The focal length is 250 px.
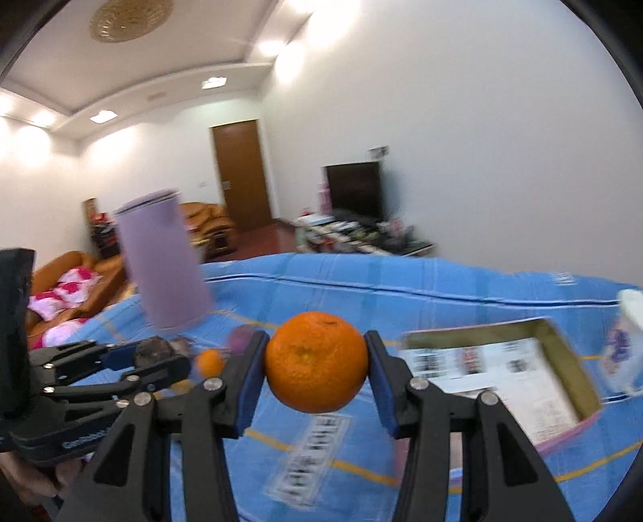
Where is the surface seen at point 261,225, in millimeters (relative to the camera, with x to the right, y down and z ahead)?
(-1020, -950, 4616)

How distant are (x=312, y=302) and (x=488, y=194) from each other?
122.1 centimetres

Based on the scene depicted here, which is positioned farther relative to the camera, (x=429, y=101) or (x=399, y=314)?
(x=429, y=101)

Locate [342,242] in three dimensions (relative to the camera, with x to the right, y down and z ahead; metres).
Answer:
(0.211, -0.240, 1.806)

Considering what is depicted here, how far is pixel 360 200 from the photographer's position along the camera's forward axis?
1896 mm

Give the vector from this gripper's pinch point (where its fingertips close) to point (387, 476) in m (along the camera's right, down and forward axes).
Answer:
(0.056, 0.119, 0.008)

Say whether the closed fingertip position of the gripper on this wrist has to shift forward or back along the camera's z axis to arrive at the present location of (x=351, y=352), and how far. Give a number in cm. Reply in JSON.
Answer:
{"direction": "back", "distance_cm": 3.2}

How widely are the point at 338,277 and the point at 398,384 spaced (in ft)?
0.962

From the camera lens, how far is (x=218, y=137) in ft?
12.249

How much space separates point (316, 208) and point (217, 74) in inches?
109.03

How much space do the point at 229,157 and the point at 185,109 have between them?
132.9cm

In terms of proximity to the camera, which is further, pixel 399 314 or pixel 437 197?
pixel 437 197

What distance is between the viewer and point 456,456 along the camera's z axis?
0.433ft

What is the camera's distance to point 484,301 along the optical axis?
0.264m

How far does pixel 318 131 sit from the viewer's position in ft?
7.758

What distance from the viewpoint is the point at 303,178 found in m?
3.071

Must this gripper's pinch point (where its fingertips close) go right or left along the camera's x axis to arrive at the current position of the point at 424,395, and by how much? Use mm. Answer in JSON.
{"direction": "right", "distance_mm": 34}

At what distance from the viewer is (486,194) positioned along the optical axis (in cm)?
101.8

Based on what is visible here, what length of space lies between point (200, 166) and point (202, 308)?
431.8cm

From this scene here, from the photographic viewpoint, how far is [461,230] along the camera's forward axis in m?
1.253

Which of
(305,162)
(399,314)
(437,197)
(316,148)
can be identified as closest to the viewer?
(399,314)

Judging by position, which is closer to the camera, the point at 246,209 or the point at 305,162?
the point at 305,162

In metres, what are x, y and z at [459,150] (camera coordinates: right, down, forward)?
(0.810, -0.694, 1.065)

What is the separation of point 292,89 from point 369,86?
162.4 centimetres

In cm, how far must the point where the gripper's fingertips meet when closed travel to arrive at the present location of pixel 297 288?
24.9

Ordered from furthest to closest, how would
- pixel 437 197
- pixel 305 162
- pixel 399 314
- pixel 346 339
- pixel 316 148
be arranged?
pixel 305 162, pixel 316 148, pixel 437 197, pixel 399 314, pixel 346 339

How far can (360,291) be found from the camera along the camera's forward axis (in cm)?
34.2
